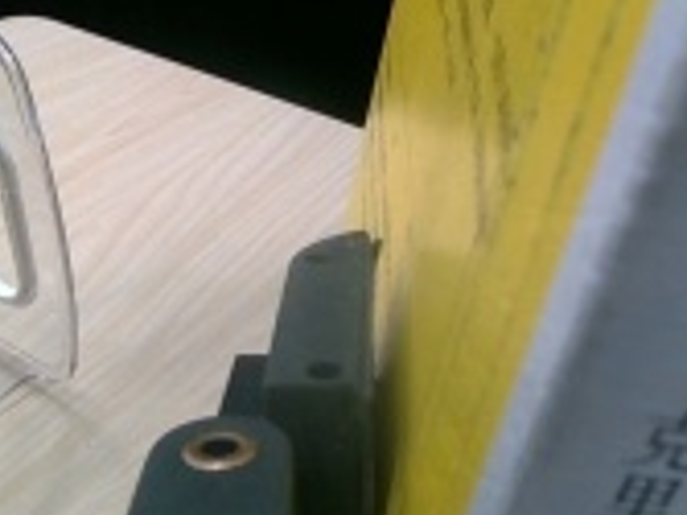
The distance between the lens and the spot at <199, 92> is 0.586 m.
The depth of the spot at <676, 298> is 0.046 m.
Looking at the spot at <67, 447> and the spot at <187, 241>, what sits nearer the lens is the spot at <67, 447>.
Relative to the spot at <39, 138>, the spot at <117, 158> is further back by 0.231 m.
